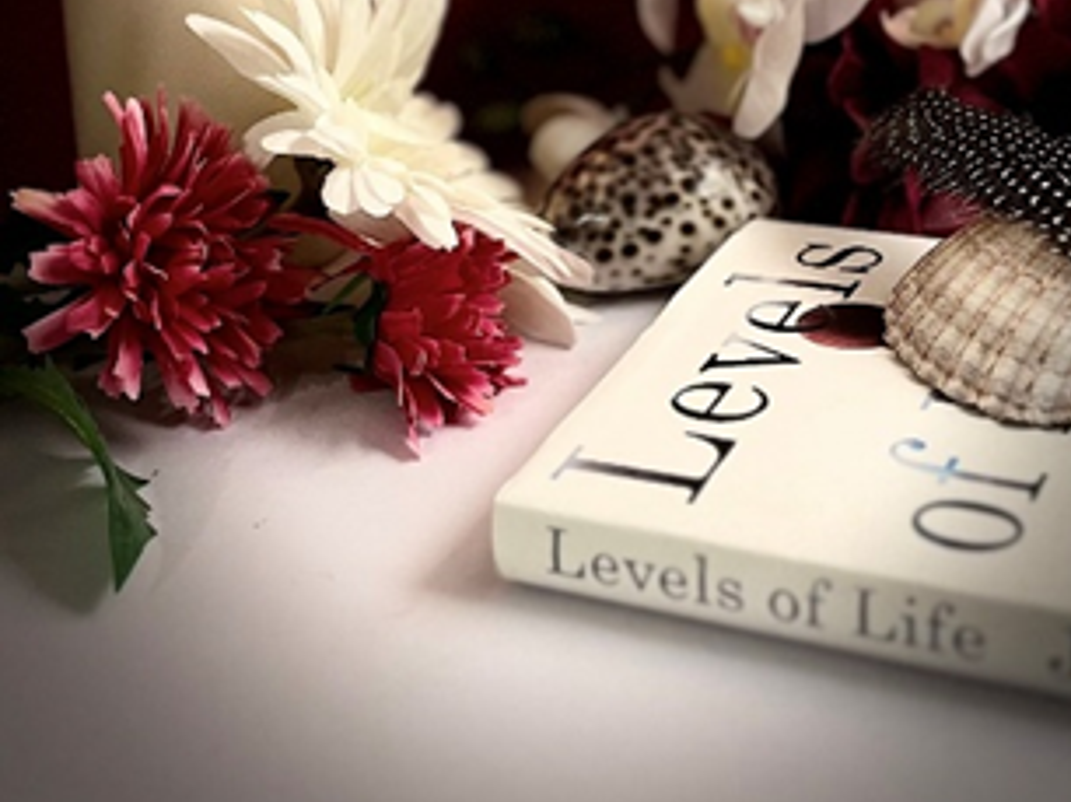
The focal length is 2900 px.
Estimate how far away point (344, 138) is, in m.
0.529
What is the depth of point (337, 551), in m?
0.494
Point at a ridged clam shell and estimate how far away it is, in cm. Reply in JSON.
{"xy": [1041, 330], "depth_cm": 49.0}
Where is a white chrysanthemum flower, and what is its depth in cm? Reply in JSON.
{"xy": [376, 103], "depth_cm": 56.6}
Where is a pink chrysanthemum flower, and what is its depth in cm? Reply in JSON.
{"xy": [166, 260], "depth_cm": 51.6}
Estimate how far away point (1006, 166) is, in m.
0.516
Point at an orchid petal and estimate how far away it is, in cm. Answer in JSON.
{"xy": [771, 75], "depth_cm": 59.1}
